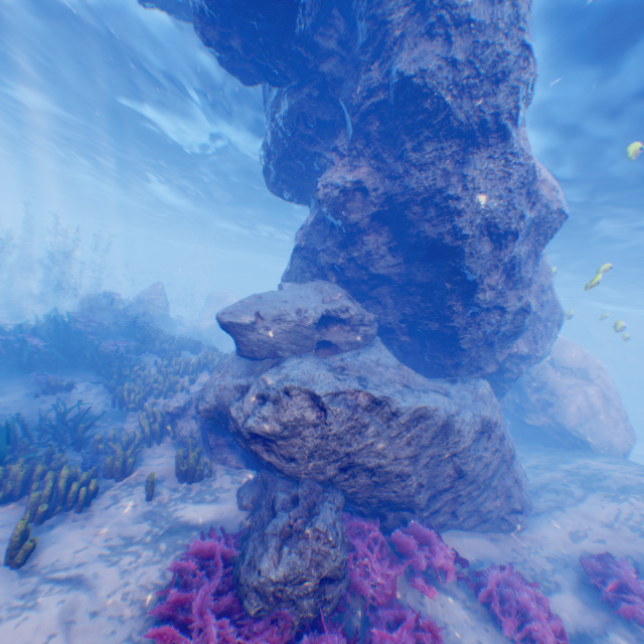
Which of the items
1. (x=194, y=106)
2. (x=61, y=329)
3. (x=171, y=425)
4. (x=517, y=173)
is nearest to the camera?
(x=517, y=173)

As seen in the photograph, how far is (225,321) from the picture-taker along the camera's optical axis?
7613 mm

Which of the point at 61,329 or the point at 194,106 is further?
the point at 194,106

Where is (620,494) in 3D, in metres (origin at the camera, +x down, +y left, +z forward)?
(4.78, -8.27, 8.92)

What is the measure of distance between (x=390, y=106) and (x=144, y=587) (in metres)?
9.97

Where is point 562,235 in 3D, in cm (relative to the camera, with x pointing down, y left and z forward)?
(-524, -1468, 1961)

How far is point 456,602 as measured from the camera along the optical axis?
19.5 ft

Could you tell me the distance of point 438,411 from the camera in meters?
6.62

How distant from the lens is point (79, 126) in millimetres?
19203

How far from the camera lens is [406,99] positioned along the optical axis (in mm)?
6773

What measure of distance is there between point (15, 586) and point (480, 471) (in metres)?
8.32

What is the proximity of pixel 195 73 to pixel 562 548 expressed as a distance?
62.4 feet

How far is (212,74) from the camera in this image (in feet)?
40.4

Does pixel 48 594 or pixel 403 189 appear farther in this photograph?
pixel 403 189

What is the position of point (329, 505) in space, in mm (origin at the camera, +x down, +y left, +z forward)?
(3123, -128, 5477)

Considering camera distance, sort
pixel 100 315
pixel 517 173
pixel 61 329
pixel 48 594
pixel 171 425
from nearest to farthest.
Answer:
pixel 48 594 < pixel 517 173 < pixel 171 425 < pixel 61 329 < pixel 100 315

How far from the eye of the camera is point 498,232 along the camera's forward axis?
707cm

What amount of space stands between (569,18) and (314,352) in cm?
1018

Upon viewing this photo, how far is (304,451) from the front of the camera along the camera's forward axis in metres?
5.92

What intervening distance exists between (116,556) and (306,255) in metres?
8.07

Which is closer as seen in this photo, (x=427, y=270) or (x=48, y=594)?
(x=48, y=594)

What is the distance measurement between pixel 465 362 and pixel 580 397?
9353 millimetres

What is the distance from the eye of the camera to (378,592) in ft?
18.0
